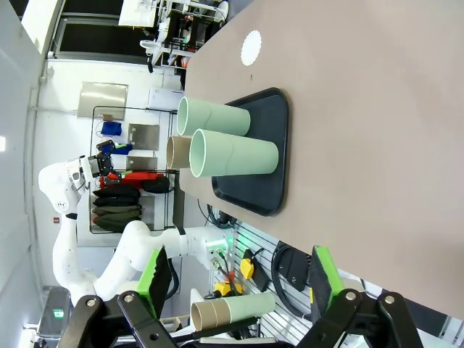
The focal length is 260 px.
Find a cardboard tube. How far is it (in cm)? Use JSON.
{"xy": [210, 314], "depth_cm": 65.0}
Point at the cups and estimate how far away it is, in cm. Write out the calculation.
Location: (235, 156)
Edge pixels: (189, 153), (278, 153)
Size in pixels = 278 - 189 = 89 px
Physical size ~ 17.4 cm
Depth = focal length * physical size / size in pixels = 260 * 17.4 / 89 = 50.8 cm
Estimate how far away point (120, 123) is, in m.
3.897
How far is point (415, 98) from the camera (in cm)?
25.7
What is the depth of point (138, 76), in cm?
395.7
